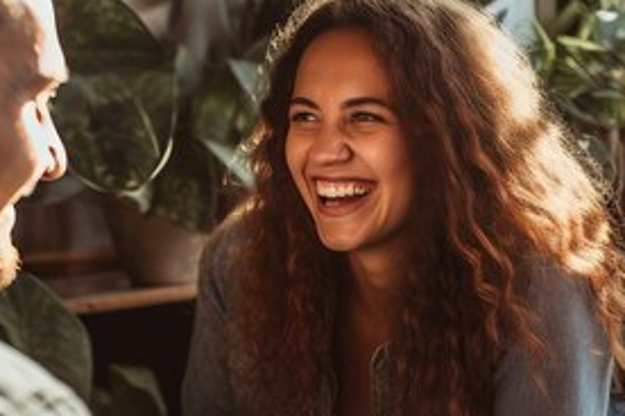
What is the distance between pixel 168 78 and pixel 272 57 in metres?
0.43

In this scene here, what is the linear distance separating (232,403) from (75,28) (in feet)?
2.93

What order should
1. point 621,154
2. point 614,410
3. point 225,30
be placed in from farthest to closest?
point 225,30, point 621,154, point 614,410

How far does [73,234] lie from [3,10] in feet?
6.92

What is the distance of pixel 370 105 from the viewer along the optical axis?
79.8 inches

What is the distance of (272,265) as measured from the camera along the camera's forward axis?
213 centimetres

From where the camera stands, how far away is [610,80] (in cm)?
262

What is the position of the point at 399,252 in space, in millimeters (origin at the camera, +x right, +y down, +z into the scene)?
(129, 66, 2048)

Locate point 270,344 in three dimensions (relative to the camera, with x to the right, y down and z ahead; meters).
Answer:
(-0.06, 0.20, 2.04)

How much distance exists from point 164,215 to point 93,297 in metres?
0.22

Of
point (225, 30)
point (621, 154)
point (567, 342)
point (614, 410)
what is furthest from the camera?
point (225, 30)

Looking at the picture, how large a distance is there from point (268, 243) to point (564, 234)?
1.52ft

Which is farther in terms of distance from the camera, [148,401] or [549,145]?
[148,401]

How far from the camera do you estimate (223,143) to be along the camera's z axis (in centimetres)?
282

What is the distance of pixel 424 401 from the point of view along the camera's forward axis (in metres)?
1.87

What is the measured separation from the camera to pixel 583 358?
1842 millimetres

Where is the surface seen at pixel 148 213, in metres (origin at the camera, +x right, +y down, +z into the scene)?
(-0.33, 0.01, 2.78)

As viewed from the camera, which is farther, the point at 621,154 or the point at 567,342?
the point at 621,154

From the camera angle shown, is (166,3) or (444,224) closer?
(444,224)

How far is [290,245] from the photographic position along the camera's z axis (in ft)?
7.04

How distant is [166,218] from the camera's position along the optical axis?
278 cm

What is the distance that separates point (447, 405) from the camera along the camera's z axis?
6.07 ft

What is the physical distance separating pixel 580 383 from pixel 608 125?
0.97m
